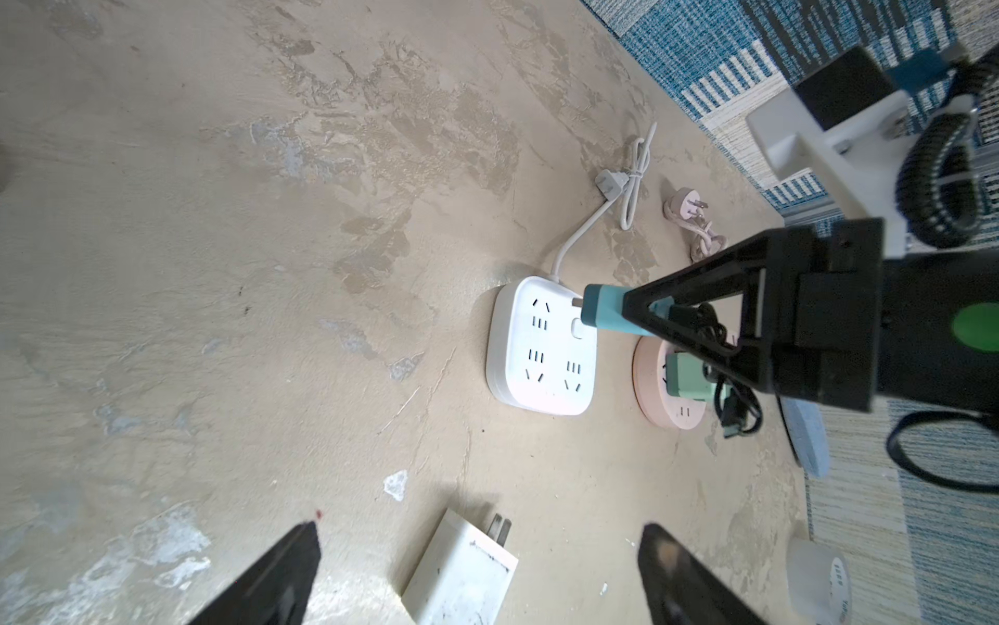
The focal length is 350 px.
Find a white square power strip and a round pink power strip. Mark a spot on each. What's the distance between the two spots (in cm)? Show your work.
White square power strip: at (542, 346), depth ≈ 27.7 cm
Round pink power strip: at (671, 411), depth ≈ 35.9 cm
Offset in the image plane ≈ 16.5 cm
Depth offset = 35.9 - 27.7 = 8.2 cm
Straight-line distance = √(offset in the image plane² + depth offset²) = √(16.5² + 8.2²) = 18.4 cm
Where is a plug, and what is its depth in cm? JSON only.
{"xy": [612, 180], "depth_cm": 38.4}
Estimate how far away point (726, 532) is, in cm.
43.4
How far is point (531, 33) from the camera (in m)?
0.376
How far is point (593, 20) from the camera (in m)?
0.447
